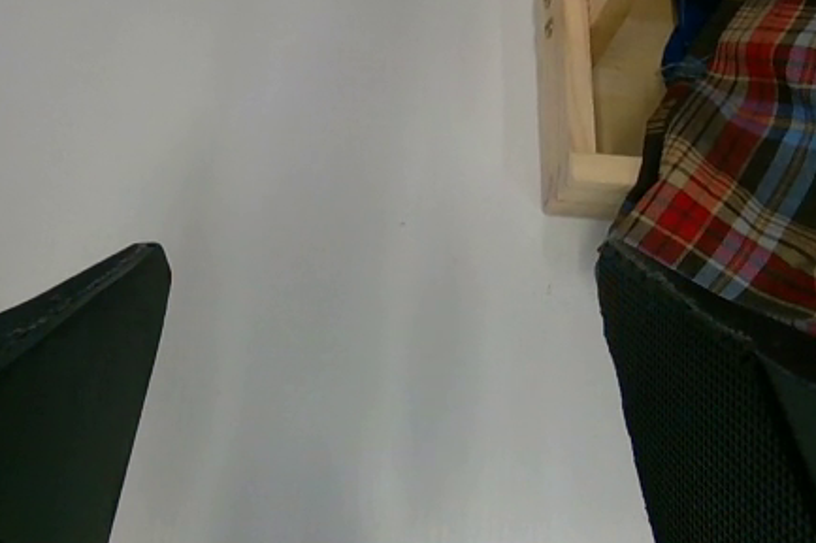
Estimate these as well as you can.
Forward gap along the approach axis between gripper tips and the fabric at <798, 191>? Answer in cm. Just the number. 13.7
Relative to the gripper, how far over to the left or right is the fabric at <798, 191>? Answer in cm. right: 20.4
